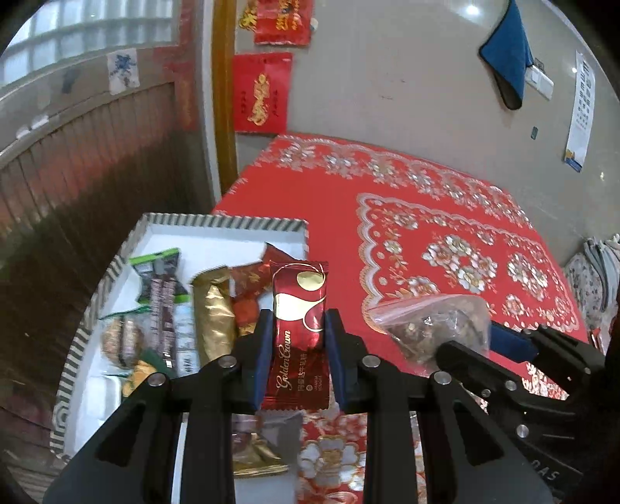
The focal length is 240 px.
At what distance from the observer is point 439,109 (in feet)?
1.721

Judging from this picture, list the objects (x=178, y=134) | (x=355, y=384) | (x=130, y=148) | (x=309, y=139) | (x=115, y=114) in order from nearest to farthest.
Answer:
(x=355, y=384) < (x=115, y=114) < (x=130, y=148) < (x=178, y=134) < (x=309, y=139)

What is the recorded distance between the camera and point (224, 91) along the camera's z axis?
1.829 ft

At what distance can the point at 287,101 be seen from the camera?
588 millimetres

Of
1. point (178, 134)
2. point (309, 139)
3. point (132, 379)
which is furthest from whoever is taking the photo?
point (309, 139)

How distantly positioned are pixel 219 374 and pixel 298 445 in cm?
14.1

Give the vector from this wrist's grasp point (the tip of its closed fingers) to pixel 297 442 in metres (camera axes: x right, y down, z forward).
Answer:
(0.000, 0.118, 0.020)

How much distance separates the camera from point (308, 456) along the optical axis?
0.146 m

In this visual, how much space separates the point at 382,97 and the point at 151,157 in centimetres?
62.8

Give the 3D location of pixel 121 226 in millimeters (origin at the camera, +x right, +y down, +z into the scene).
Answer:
(-356, -56, 385)

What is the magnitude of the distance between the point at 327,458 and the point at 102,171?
0.513m

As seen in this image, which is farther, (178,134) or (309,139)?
(309,139)

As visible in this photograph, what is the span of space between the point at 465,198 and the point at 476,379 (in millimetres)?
570

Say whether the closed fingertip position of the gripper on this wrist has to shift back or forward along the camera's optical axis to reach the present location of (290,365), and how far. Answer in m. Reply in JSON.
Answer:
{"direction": "back", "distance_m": 0.019}

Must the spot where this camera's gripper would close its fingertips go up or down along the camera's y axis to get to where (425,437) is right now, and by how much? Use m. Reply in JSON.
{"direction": "down", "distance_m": 0.023}

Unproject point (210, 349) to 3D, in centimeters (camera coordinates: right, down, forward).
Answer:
(-6.7, 7.3, 16.4)

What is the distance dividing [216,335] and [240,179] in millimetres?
331

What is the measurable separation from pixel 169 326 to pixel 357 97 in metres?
0.699

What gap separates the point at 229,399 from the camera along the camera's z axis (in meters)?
0.066

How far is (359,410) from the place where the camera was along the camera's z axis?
6.6 centimetres

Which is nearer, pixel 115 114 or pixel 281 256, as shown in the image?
pixel 281 256

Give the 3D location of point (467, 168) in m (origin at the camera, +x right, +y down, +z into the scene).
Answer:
(0.572, -0.291, 0.622)

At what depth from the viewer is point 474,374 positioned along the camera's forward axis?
0.271 ft

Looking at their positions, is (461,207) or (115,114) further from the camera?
(461,207)

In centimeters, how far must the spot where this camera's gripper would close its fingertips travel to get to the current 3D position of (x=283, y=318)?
1.3

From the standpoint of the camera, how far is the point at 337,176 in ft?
1.540

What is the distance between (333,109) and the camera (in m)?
0.604
